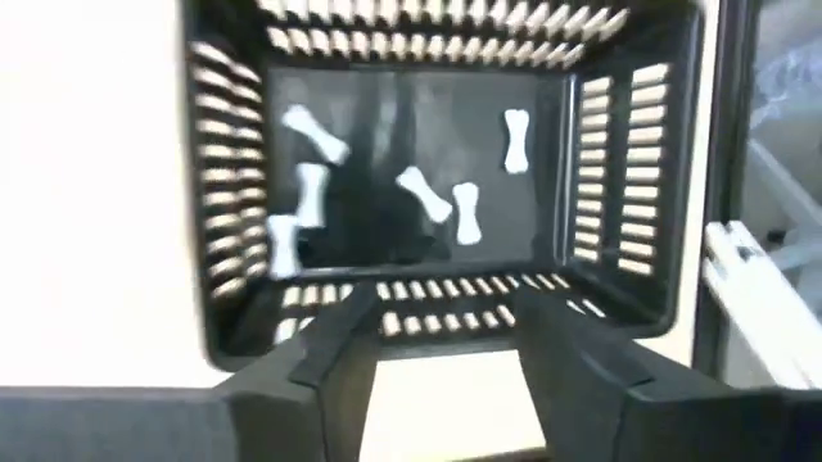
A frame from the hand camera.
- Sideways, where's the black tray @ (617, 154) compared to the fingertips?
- 66mm right, more or less.
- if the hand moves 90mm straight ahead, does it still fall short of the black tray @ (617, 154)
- No
